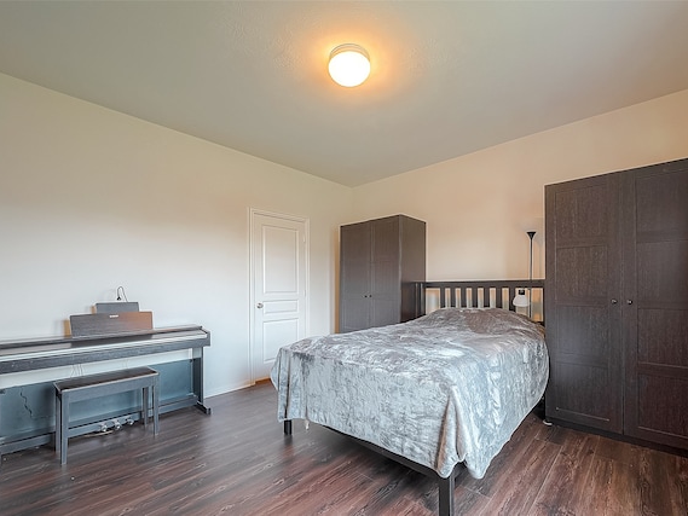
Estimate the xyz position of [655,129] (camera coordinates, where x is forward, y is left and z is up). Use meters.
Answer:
(2.81, -2.65, 1.09)

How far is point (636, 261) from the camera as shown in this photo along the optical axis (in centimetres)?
241

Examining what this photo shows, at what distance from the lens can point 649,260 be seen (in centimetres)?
237

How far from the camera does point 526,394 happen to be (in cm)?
234

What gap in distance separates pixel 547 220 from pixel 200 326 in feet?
11.1

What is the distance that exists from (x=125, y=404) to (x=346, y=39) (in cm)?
338

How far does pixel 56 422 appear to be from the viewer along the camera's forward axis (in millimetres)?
2421

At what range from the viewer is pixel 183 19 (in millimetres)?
1916

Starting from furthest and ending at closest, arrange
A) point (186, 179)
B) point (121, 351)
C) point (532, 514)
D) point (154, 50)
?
point (186, 179), point (121, 351), point (154, 50), point (532, 514)

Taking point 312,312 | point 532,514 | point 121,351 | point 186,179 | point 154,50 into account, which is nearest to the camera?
point 532,514

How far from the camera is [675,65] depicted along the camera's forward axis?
236 cm

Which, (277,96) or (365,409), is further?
(277,96)

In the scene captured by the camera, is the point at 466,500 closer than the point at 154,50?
Yes

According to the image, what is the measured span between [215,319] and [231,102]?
223 centimetres

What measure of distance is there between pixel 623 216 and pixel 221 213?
3.71m

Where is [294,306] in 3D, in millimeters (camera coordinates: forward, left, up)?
(4435, 677, -655)

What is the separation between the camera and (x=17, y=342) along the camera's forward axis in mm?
2323

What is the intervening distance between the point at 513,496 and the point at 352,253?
123 inches

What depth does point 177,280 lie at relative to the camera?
10.9 ft

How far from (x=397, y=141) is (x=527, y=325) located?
227cm

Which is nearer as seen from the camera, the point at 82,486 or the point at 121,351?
the point at 82,486

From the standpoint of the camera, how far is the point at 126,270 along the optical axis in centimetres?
301

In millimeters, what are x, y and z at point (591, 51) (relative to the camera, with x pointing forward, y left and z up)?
(2168, -1630, 1362)
